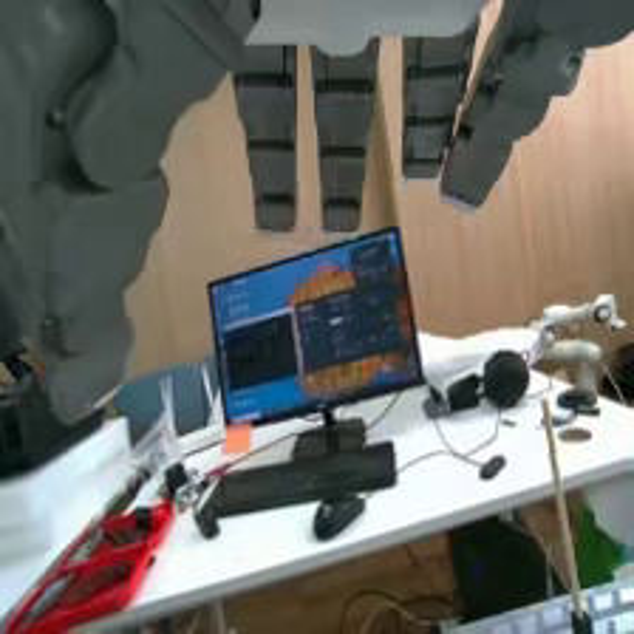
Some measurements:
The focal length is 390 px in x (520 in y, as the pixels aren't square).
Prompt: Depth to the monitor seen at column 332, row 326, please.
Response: 103.7 cm

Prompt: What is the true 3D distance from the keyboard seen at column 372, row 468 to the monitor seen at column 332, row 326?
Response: 31.3 cm

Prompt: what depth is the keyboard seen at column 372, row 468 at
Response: 83.5 cm

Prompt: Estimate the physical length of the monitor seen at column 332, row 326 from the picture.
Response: 54.2 cm

